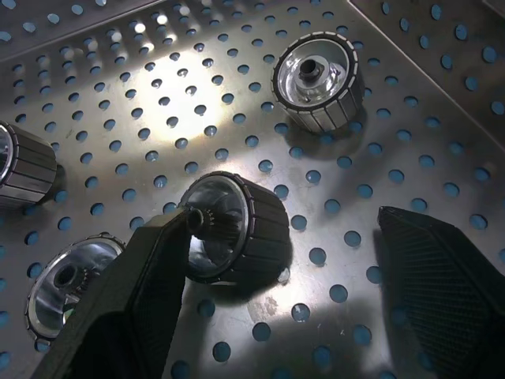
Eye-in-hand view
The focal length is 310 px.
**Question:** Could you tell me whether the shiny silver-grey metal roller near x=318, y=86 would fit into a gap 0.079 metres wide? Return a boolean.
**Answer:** True

